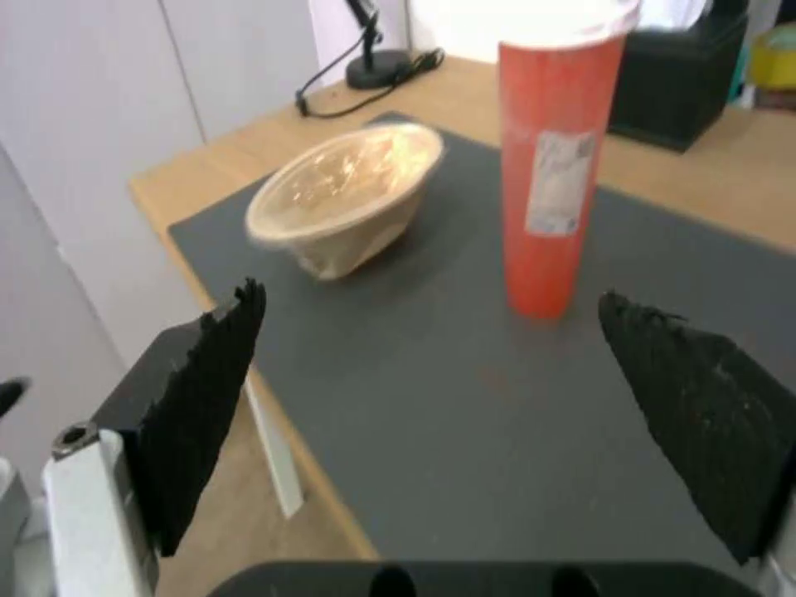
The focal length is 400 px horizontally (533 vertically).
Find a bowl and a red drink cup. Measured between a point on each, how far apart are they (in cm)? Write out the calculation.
Bowl: at (347, 197), depth ≈ 46.7 cm
Red drink cup: at (560, 69), depth ≈ 23.6 cm
Difference in the image plane ≈ 15.5 cm
Depth difference = 46.7 − 23.6 = 23.1 cm
Straight-line distance = √(difference in the image plane² + depth difference²) = √(15.5² + 23.1²) = 27.8 cm
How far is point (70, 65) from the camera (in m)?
0.88
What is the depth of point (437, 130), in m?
0.64
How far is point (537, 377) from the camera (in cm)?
31.1
